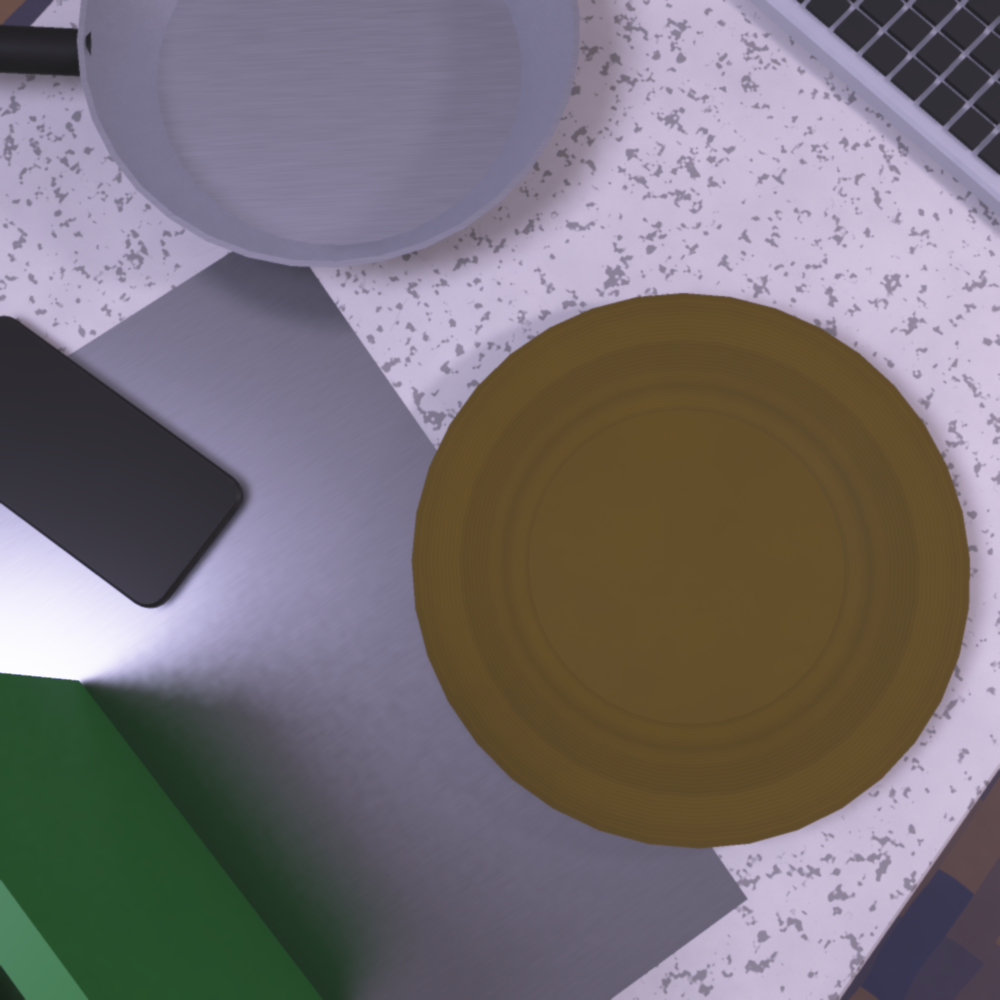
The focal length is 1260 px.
- the plate near <691, 570> range from camera: 24 in
- range to pixel <585, 257>: 25 in
- pixel <8, 2> camera range: 63 in
- viewer distance to pixel <622, 793>: 22 in
- Euclidean distance pixel <761, 218> to the plate near <691, 570>: 7 in
- true distance pixel <285, 177> to pixel <8, 2>: 47 in
- straight-line distance pixel <585, 257> to pixel <622, 793>: 10 in
- camera-to-pixel <761, 218> distance: 25 in
